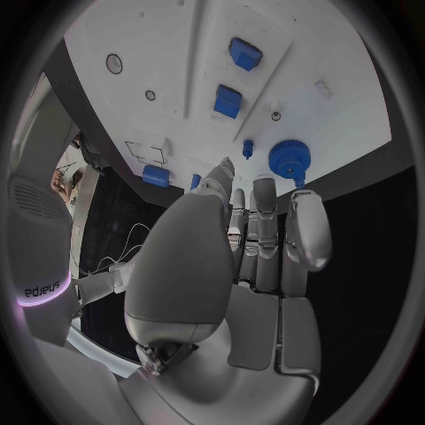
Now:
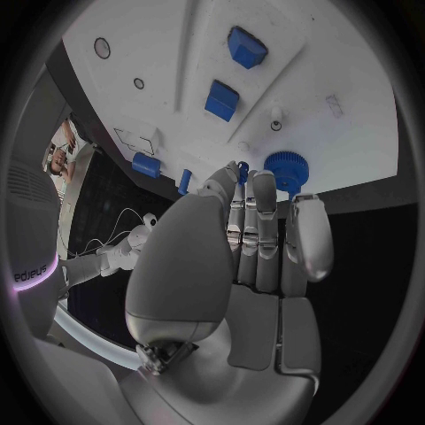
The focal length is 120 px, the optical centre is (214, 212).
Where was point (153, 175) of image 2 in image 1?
[163, 185]
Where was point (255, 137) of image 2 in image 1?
[258, 132]
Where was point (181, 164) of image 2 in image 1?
[190, 169]
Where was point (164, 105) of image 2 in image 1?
[174, 113]
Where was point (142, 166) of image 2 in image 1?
[153, 178]
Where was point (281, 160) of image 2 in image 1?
[284, 149]
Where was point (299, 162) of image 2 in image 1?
[301, 147]
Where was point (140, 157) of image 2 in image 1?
[149, 169]
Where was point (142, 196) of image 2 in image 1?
[151, 212]
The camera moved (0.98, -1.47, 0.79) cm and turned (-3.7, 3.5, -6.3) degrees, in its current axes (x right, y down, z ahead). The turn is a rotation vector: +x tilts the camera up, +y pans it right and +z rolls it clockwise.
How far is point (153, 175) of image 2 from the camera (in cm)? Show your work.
Same point in image 1: (163, 185)
Lens distortion: too large to triangulate
Depth ≈ 23.5 cm
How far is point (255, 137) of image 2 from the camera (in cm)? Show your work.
Same point in image 1: (258, 132)
Lens distortion: too large to triangulate
Depth ≈ 12.0 cm
